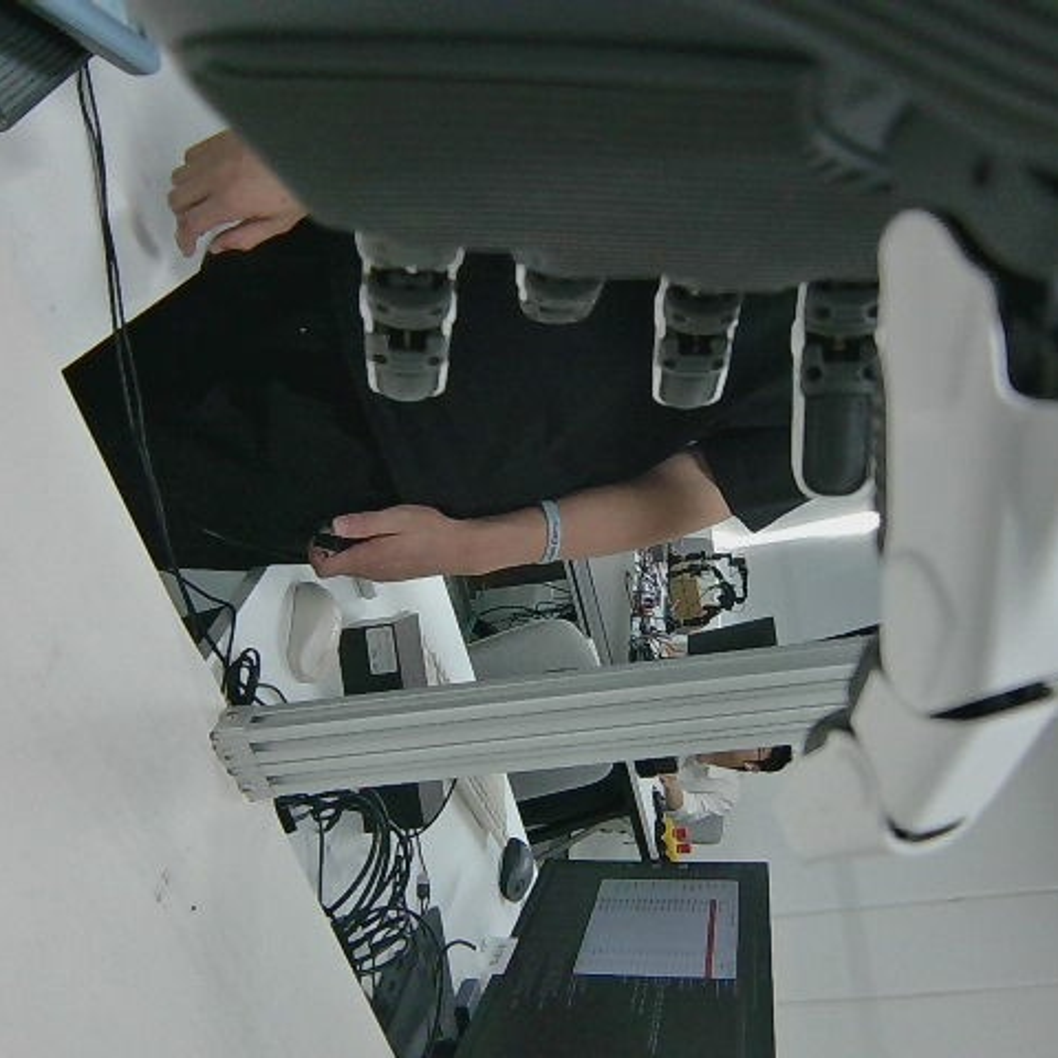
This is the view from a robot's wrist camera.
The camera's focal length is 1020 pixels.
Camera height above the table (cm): 40.3
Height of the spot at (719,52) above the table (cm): 40.4
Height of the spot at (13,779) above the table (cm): 0.0
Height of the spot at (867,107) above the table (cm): 41.5
